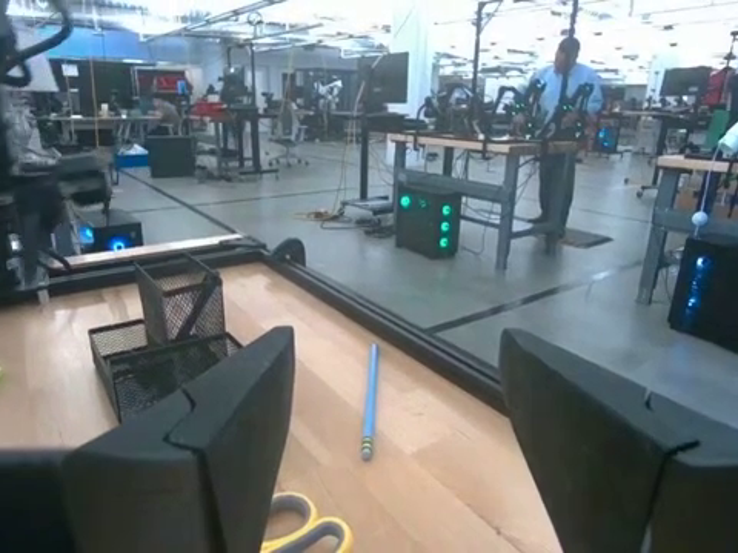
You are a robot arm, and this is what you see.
forward distance from the gripper tips along the tool axis to the blue pencil: 36 centimeters.
